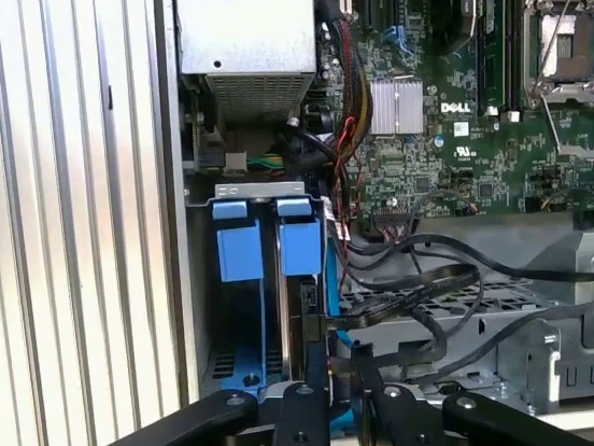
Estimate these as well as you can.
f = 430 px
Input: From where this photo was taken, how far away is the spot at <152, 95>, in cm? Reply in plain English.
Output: About 34.9 centimeters from the camera.
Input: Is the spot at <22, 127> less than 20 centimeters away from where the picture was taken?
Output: Nope.
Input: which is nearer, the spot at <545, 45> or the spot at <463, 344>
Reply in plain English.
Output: The spot at <463, 344> is closest.
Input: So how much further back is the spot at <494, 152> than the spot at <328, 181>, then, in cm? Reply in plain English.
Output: The gap is 6.3 centimeters.
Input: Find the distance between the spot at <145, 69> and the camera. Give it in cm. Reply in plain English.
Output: I'd estimate 34.6 centimeters.
